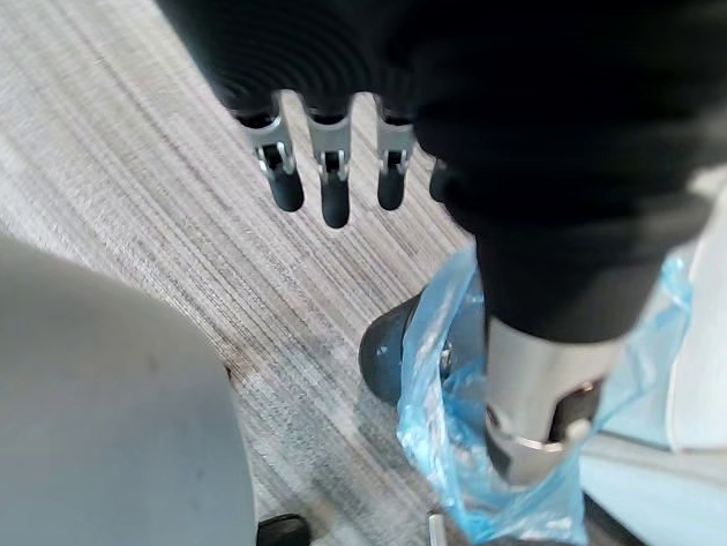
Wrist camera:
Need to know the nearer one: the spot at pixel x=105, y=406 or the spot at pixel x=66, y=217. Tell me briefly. The spot at pixel x=105, y=406 is closer to the camera.
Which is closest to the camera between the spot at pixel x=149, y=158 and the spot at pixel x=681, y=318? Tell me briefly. Closer: the spot at pixel x=681, y=318
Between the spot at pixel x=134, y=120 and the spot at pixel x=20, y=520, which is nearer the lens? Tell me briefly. The spot at pixel x=20, y=520.
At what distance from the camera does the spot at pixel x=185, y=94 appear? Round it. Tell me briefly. 24 inches.
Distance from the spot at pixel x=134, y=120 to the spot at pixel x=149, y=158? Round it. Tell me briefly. About 3 inches apart.
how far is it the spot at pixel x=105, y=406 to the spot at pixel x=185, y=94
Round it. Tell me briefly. Roughly 25 inches.
